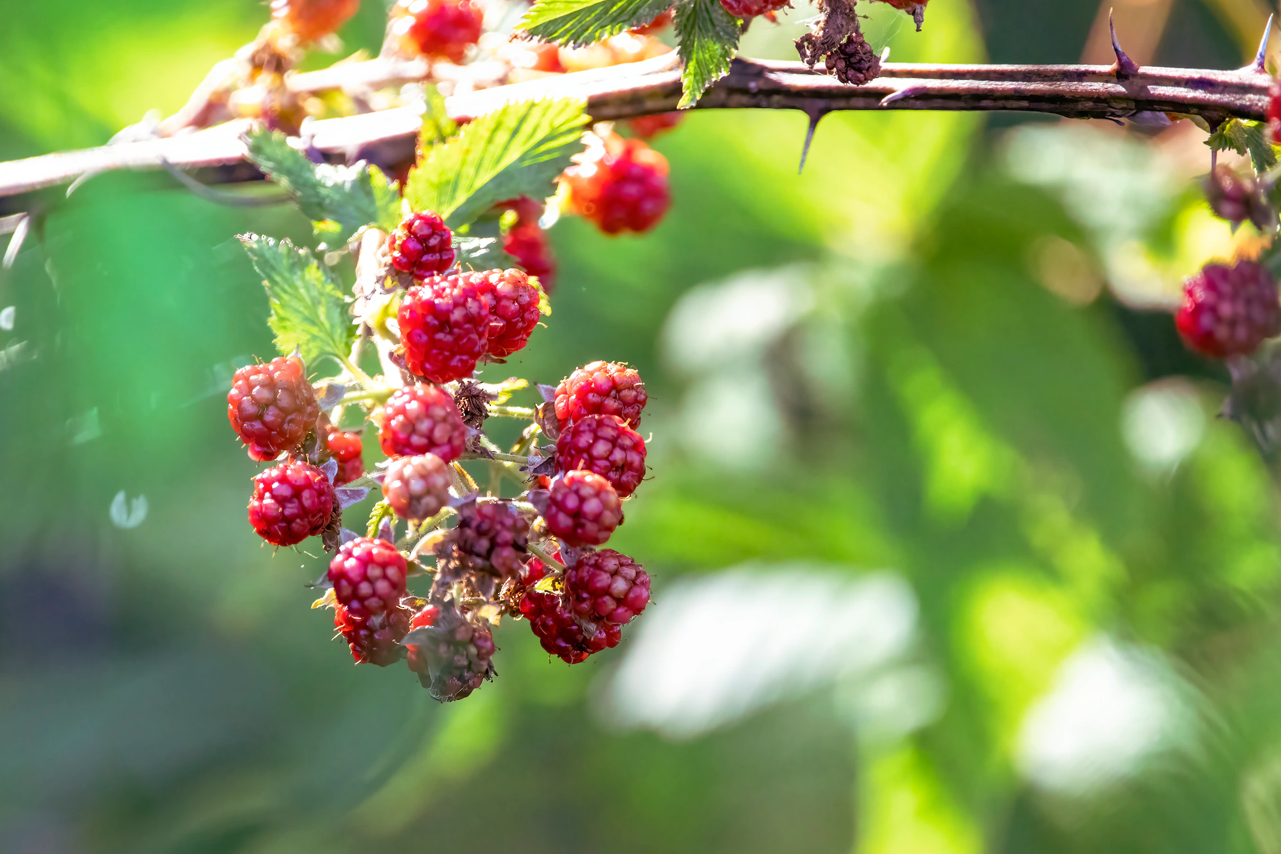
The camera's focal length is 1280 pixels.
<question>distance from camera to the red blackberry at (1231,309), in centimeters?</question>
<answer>About 22 cm from the camera.</answer>
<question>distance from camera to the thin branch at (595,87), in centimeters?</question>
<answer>About 23 cm from the camera.</answer>
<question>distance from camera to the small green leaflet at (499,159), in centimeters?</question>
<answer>About 21 cm from the camera.</answer>
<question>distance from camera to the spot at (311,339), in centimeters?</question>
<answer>About 20 cm from the camera.</answer>
